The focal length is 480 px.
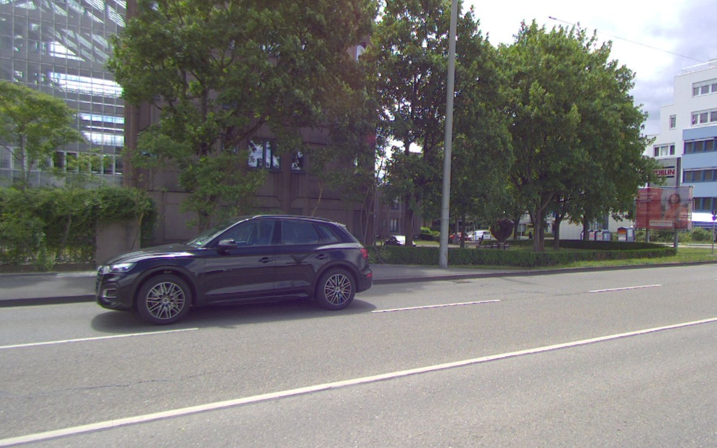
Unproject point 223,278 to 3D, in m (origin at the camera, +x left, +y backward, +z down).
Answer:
(2.12, -7.78, 0.83)

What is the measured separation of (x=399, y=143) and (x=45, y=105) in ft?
42.0

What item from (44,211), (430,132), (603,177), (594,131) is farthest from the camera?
(603,177)

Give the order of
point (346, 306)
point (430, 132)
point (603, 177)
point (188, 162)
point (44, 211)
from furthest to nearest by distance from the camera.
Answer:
1. point (603, 177)
2. point (430, 132)
3. point (188, 162)
4. point (44, 211)
5. point (346, 306)

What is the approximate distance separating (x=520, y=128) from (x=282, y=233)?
1826cm

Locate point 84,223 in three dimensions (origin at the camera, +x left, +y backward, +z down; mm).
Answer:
(8110, -14762, -4)

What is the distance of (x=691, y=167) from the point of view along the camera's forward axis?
6100 cm

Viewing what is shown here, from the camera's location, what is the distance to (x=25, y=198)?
40.6 feet

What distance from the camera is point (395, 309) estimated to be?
8421 millimetres

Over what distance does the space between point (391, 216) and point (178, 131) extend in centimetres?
4661

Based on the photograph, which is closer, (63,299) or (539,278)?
(63,299)

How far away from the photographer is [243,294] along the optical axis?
796 centimetres

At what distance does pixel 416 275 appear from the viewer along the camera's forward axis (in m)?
12.9

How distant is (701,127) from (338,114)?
210 feet

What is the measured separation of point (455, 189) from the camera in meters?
20.8

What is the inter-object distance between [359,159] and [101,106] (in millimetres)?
29606

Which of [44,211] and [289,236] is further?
[44,211]

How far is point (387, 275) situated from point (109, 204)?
981 cm

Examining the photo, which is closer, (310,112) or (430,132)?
(310,112)

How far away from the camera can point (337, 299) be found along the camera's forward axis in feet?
30.8

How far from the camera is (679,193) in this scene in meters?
34.0

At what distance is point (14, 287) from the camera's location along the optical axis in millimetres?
9423

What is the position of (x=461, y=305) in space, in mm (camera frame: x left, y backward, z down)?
(-1867, -8679, 1418)
